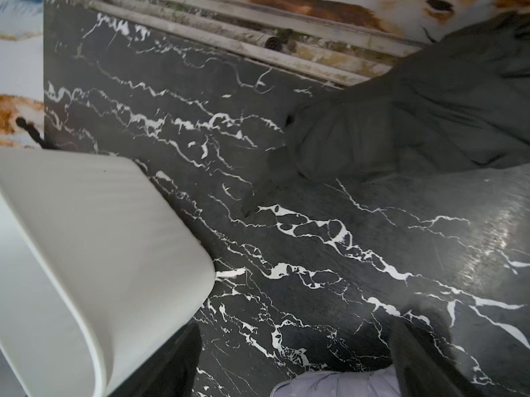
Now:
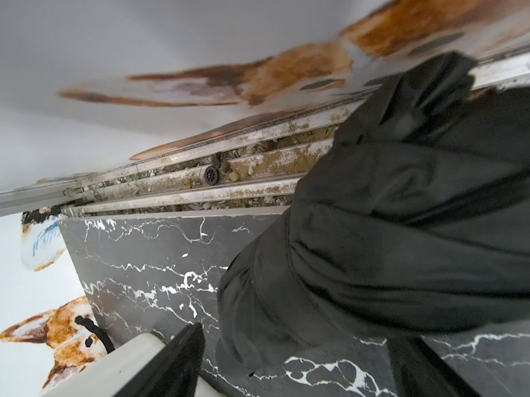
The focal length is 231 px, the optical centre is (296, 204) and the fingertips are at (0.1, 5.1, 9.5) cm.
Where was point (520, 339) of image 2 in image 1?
[461, 222]
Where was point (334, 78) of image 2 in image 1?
[453, 6]
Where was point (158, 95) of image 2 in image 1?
out of view
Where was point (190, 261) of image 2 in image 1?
[230, 103]
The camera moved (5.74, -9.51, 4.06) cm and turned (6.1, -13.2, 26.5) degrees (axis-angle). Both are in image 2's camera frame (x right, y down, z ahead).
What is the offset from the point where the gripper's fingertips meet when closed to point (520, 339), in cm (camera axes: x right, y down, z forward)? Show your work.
Match in image 1: (461, 222)
Lens distortion: small
Without the rotation = (461, 222) rotated by (-6.1, 13.2, -26.5) degrees = (550, 146)
Shift in y = 146 − 339 = -193 px
Pixels from centre = 146 − 204 = -58 px
Depth = (focal length × move down − pixels from centre × move ahead) ÷ shift = (231 × (-9.51) − (-58) × 4.06) ÷ (-193) = (-2196.81 − (-235.48)) ÷ (-193) = -1961.33 ÷ (-193) = 10.2 cm
Right of the camera ≈ 10.0 cm
Down from the camera ≈ 5.6 cm
From the fingertips = (right, down, depth) − fingertips = (10.0, 5.6, 10.2) − (0.1, 5.1, 9.5) = (9.9, 0.5, 0.7) cm
Between the fingers? no
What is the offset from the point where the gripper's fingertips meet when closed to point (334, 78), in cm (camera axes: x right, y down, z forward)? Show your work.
Match in image 1: (453, 6)
Lens distortion: small
Without the rotation = (453, 6) rotated by (-6.1, 13.2, -26.5) degrees = (408, -40)
Shift in y = -40 − 78 = -118 px
Pixels from centre = -40 − 204 = -244 px
Depth = (focal length × move down − pixels from centre × move ahead) ÷ shift = (231 × (-9.51) − (-244) × 4.06) ÷ (-118) = (-2196.81 − (-990.64)) ÷ (-118) = -1206.17 ÷ (-118) = 10.2 cm
Right of the camera ≈ 1.7 cm
Down from the camera ≈ -5.2 cm
From the fingertips = (right, down, depth) − fingertips = (1.7, -5.2, 10.2) − (0.1, 5.1, 9.5) = (1.6, -10.3, 0.7) cm
Between the fingers? no
